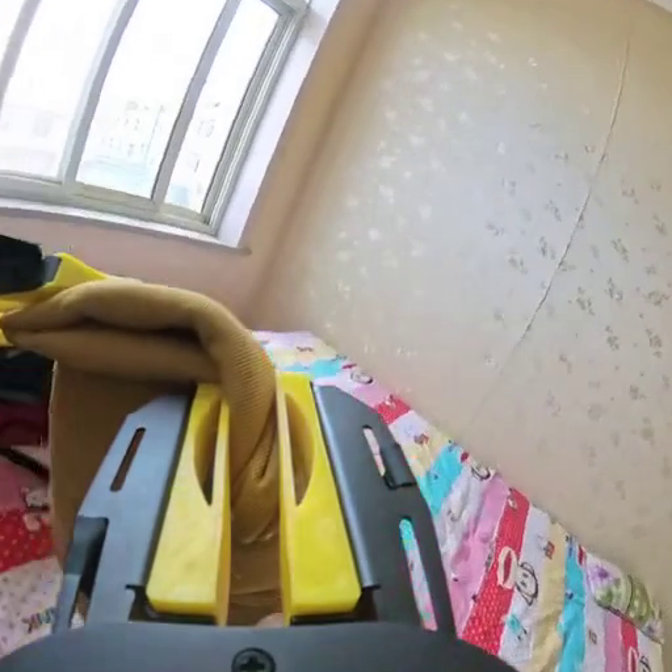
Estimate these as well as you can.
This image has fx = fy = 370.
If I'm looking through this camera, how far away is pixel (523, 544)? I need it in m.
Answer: 1.13
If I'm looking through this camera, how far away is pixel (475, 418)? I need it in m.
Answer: 1.61
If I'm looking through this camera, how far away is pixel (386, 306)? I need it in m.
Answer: 1.85
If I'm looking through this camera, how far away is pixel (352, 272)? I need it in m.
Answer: 1.95
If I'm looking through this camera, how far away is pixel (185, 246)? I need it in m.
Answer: 1.64
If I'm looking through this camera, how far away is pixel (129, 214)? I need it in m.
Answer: 1.46
